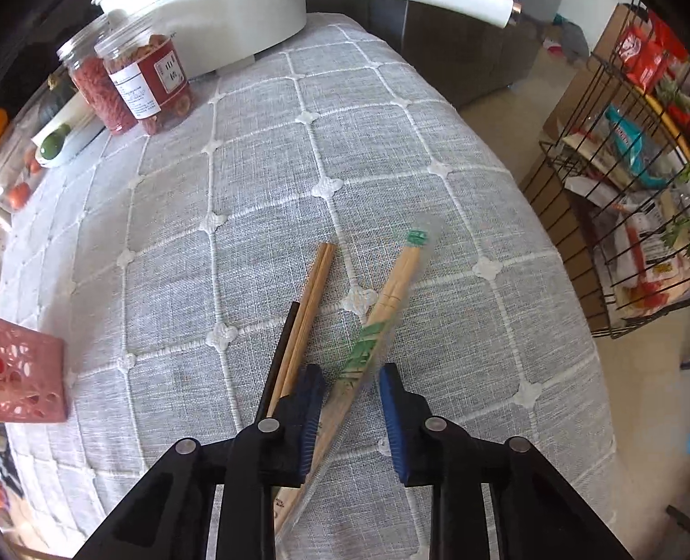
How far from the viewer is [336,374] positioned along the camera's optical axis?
0.121m

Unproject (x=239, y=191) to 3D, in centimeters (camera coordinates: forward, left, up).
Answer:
(15.7, 6.5, 5.5)

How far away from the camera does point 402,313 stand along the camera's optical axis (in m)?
0.130

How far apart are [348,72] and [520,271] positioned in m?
0.212

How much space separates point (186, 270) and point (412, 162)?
0.491 ft

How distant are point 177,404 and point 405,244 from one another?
148mm

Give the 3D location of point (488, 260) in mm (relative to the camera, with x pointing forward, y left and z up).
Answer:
(137, -78, 12)

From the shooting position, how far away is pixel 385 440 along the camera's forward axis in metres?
0.109

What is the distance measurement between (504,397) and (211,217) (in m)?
0.189

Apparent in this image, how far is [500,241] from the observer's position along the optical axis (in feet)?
0.461

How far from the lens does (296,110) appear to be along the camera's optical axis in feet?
0.591

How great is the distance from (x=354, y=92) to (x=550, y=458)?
280mm

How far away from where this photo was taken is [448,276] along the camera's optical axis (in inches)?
5.32

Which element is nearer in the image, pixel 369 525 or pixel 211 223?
pixel 369 525

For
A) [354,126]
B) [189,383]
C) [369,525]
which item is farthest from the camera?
[354,126]

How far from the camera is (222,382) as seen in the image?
121 millimetres

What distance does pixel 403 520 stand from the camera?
0.309ft

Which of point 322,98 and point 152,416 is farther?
point 322,98

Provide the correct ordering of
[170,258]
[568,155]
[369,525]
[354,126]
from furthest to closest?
1. [568,155]
2. [354,126]
3. [170,258]
4. [369,525]

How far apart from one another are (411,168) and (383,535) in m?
0.205

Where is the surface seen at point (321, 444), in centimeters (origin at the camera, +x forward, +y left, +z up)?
(10.9, 1.1, -7.4)

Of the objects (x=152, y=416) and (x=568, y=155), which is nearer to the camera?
(x=152, y=416)

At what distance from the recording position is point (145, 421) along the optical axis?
0.369 feet
